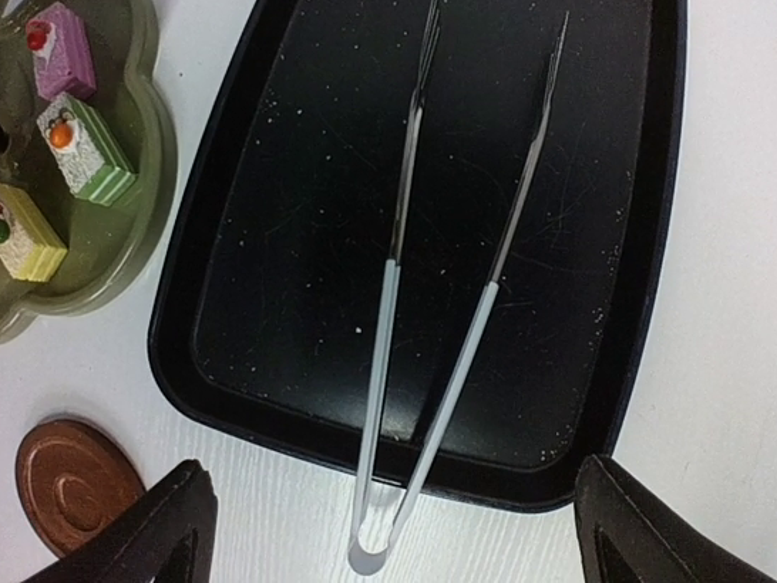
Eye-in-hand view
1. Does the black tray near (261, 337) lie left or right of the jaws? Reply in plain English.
left
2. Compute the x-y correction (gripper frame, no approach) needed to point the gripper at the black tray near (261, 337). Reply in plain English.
It's 7.0 cm left and 6.6 cm down in the gripper's frame.
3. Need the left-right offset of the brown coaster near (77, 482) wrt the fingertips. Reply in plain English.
About 20.0 cm left.
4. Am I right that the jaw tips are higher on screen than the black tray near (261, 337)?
No.
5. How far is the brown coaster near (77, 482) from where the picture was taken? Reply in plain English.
I'd estimate 23.6 cm.
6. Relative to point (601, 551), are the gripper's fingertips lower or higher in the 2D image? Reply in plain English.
The gripper's fingertips are higher in the 2D image.
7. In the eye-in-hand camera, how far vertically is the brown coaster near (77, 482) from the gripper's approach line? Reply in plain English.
Estimate: 15.2 cm down.
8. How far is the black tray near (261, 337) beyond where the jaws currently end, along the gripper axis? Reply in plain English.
13.9 cm along the approach axis.
